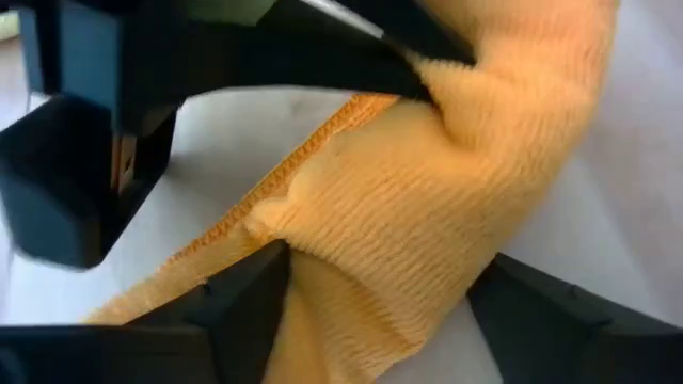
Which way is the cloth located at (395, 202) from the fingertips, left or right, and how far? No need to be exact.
2 millimetres right
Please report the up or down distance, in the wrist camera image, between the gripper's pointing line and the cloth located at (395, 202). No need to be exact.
26 millimetres up
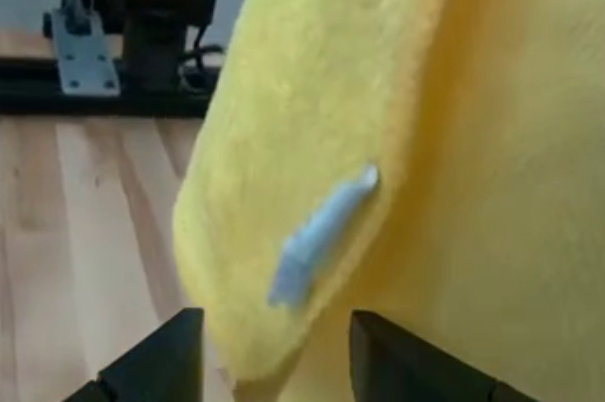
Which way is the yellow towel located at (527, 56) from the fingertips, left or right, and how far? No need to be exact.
42 millimetres right
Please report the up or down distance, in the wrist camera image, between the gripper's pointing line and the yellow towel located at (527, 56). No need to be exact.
51 millimetres up
